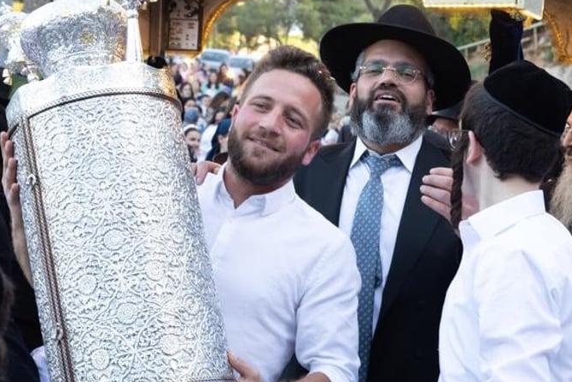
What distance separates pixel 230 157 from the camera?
319 centimetres

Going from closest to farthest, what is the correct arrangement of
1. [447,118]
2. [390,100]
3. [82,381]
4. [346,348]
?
[82,381]
[346,348]
[390,100]
[447,118]

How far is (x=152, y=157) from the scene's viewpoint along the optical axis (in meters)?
2.47

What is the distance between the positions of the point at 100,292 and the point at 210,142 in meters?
10.4

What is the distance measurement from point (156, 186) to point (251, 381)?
535mm

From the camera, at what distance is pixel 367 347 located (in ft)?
12.3

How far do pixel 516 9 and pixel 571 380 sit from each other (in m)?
3.27

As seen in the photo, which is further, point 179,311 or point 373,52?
point 373,52

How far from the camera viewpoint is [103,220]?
2.39 m

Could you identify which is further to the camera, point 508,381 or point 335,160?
point 335,160

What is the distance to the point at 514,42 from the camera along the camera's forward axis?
6.45 metres

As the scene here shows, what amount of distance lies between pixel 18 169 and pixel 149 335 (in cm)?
54

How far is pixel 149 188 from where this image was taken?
244 cm

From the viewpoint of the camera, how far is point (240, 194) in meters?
3.21

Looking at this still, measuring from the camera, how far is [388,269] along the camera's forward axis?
12.4 ft

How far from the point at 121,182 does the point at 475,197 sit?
116 centimetres

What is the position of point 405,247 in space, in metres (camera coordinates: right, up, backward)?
(0.42, -0.20, -3.77)

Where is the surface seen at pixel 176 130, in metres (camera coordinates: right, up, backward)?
(-0.26, 0.15, -2.60)

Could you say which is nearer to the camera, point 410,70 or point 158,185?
point 158,185

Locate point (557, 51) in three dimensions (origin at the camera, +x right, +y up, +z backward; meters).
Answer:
(2.50, 1.28, -9.89)

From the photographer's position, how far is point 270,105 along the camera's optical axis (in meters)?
3.11

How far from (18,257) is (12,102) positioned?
70cm

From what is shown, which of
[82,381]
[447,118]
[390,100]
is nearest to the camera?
[82,381]
